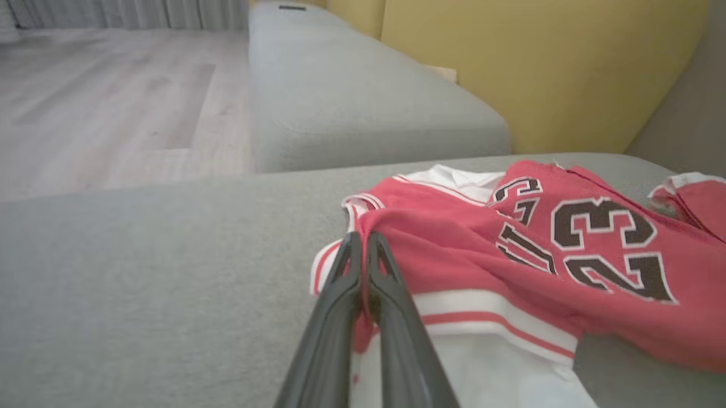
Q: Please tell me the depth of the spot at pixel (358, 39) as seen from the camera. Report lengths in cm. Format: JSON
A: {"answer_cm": 105.5}
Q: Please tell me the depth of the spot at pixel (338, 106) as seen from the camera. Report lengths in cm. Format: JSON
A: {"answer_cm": 53.2}
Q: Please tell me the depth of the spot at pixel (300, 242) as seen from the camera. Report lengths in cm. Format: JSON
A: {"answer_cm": 22.4}
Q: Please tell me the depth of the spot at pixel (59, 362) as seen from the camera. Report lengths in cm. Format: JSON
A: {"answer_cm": 14.0}
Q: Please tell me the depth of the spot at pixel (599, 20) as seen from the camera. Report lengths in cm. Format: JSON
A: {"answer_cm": 49.5}
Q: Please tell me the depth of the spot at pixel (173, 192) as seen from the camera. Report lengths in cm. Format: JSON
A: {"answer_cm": 26.9}
